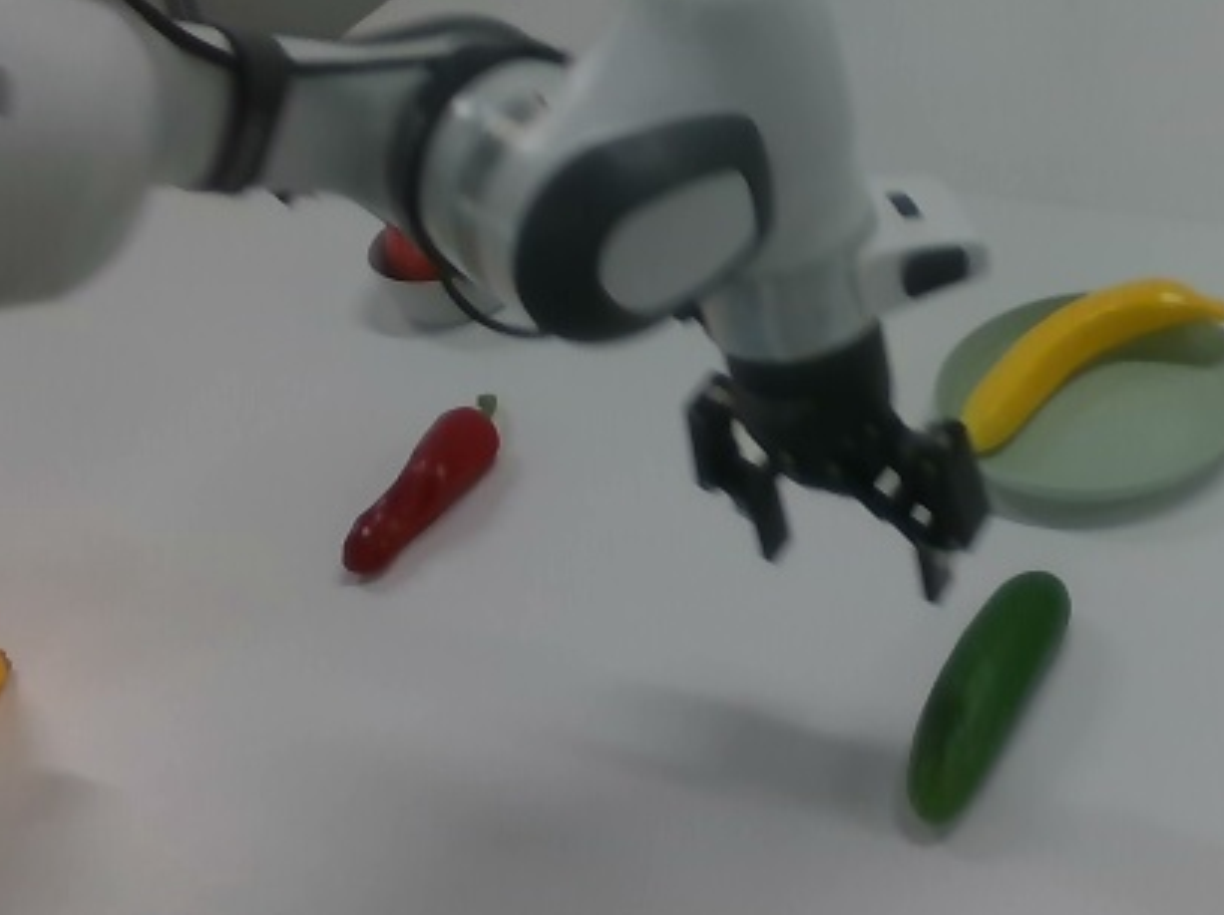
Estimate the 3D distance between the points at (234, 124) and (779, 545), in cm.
37.0
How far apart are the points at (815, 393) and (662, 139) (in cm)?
16.7
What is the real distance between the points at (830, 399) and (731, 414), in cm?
8.9
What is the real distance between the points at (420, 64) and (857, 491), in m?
0.28
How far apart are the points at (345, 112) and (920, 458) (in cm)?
29.2
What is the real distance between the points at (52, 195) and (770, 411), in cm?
35.3
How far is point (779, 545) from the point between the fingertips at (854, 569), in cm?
4.3
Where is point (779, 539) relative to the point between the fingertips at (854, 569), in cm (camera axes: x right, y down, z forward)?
-3.8, -1.2, 1.9
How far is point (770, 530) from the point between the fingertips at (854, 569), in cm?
4.7
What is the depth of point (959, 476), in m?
0.83
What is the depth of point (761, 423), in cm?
81.4
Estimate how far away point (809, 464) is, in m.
0.86
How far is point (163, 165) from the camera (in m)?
0.66
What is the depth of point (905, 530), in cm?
85.0
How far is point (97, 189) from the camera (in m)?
0.54
